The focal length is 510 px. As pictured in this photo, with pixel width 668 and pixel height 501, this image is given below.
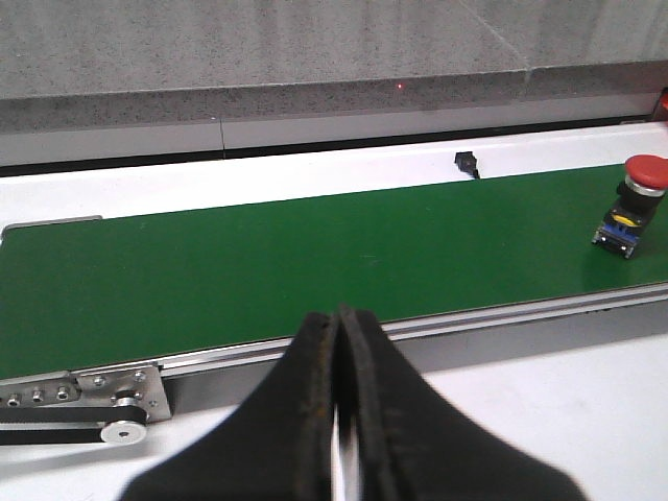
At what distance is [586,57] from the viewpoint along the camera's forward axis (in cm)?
64.0

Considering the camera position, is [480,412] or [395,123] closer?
[480,412]

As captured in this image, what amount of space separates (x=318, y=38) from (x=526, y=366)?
1.565ft

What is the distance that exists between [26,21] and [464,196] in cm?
62.5

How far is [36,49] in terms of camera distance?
617 millimetres

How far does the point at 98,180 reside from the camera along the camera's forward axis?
58.7cm

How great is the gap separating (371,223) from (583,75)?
0.39 metres

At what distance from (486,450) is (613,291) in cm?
37.4

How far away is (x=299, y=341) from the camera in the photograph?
0.10 m

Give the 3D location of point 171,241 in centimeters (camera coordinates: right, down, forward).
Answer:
(-13.2, 1.2, 41.6)

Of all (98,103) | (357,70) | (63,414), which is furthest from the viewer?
(357,70)

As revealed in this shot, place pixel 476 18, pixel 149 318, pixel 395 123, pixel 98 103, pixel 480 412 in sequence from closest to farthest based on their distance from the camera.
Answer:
pixel 149 318 < pixel 480 412 < pixel 98 103 < pixel 395 123 < pixel 476 18

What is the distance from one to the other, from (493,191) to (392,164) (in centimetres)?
17.9

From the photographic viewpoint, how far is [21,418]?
31.0 cm

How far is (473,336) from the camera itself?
0.44 m

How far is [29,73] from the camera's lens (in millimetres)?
568

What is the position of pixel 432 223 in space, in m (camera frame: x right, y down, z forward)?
(0.084, -0.003, 0.439)

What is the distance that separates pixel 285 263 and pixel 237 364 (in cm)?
8.6

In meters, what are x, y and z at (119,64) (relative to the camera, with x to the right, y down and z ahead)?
(-0.248, -0.187, 0.593)

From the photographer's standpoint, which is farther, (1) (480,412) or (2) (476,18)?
(2) (476,18)

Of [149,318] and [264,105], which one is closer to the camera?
[149,318]

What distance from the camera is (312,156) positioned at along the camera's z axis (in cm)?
64.0

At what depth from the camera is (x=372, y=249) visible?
1.358ft
